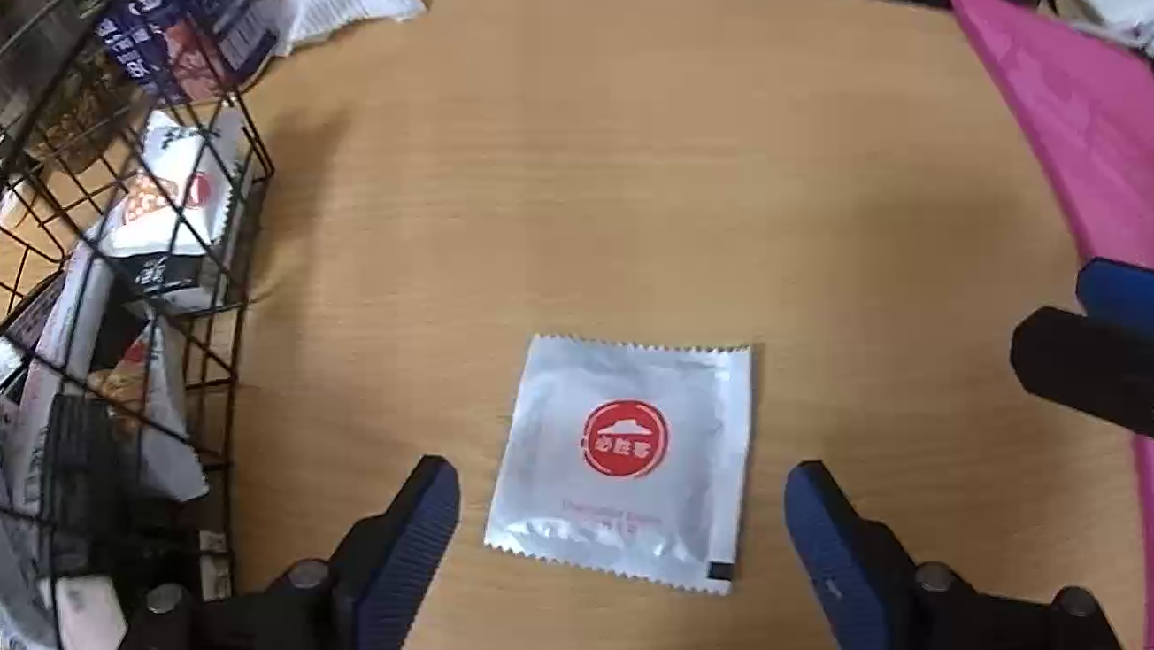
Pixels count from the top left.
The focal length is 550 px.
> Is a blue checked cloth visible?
No
> Looking at the white foil sachet seen at (621,462), how wide is it? If something is missing from the image, reply 'n/a'.
63 millimetres
